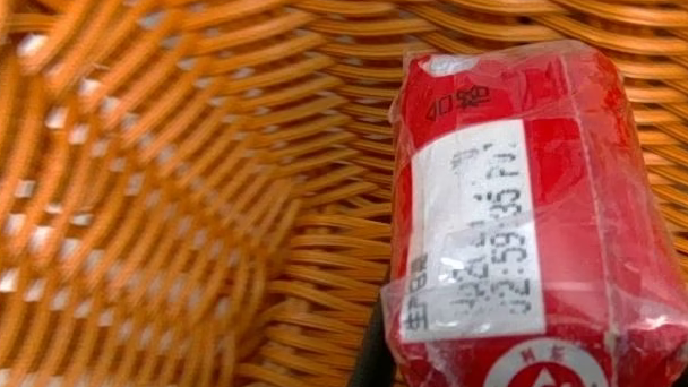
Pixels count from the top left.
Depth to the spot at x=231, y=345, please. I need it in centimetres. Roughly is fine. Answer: 17
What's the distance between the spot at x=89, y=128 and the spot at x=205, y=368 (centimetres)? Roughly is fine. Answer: 6
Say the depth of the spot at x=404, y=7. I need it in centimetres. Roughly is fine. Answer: 14
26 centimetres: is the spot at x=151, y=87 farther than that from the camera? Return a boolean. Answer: False
